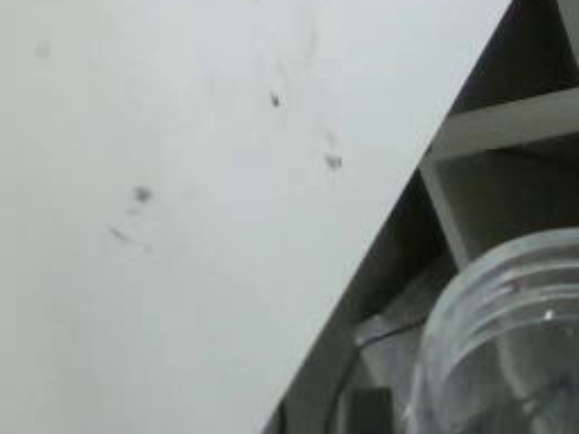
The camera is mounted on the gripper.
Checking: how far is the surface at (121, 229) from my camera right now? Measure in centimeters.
Measured from the camera, the surface at (121, 229) is 46.2 cm away.
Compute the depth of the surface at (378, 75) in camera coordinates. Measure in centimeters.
Looking through the camera, the surface at (378, 75) is about 63.1 cm away.
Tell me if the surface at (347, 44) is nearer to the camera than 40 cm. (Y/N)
N.
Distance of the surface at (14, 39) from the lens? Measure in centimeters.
The distance from the camera to the surface at (14, 39) is 43.6 cm.
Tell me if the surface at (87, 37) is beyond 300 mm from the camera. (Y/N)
Y.
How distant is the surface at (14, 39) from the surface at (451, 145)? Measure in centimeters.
The surface at (451, 145) and the surface at (14, 39) are 88.6 cm apart.
